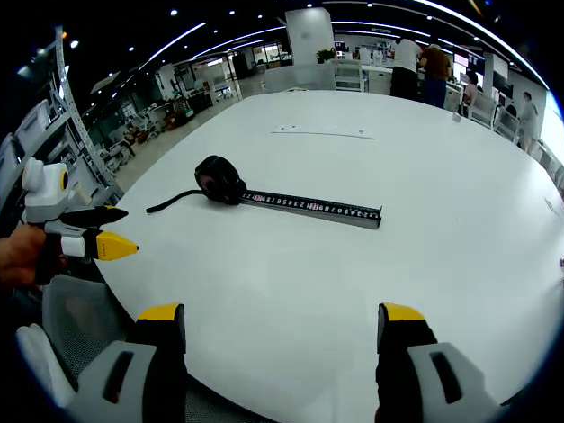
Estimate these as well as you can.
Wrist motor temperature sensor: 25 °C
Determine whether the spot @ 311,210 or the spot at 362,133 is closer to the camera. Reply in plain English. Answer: Depth-wise, of the spot @ 311,210 and the spot at 362,133, the nearer is the spot @ 311,210.
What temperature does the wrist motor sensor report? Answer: 25 °C
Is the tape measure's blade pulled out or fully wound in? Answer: The blade is pulled partly out and lies along the table.
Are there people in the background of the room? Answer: Yes, a few people are standing in the background.
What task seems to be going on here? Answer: Someone seems to be using grippers to handle a tape measure on a table, perhaps to pull it out or let it wind back in.
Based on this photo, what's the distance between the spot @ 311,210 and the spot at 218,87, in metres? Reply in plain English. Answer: The real-world distance between the spot @ 311,210 and the spot at 218,87 is approximately 6.115 m.
